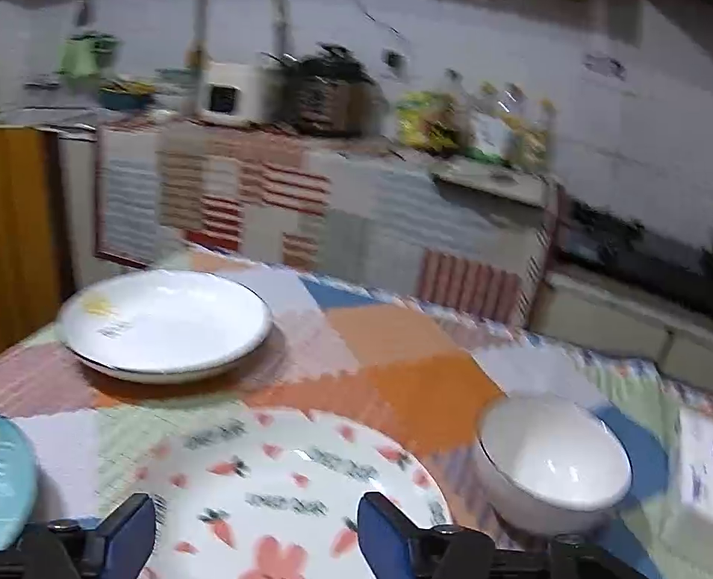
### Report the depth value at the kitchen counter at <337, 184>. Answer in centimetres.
Somewhere near 142.6 centimetres.

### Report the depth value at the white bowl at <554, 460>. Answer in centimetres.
It's roughly 40.0 centimetres from the lens.

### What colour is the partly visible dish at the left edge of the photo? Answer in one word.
Turquoise

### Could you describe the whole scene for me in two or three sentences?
A table with a colourful patchwork cloth holds several plates and a bowl, with dark gripper fingers showing at the bottom edge. Behind it is a kitchen with a tiled wall, where a cloth-covered surface holds bottles and appliances. The picture is slightly blurry.

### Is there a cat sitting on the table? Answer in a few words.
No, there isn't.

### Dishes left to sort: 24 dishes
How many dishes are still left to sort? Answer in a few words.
24 dishes

